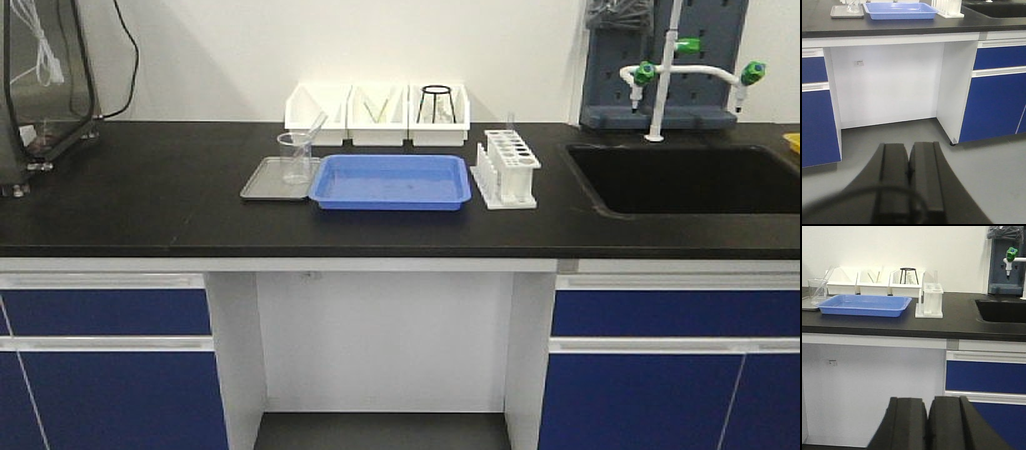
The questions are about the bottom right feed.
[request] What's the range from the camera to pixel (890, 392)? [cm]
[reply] 143.8
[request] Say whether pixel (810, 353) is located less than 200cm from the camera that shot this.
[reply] Yes
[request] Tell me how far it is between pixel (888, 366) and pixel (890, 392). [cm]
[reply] 13.8
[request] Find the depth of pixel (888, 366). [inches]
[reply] 54.9
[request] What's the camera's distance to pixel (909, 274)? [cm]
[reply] 149.3
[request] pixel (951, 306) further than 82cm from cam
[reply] Yes
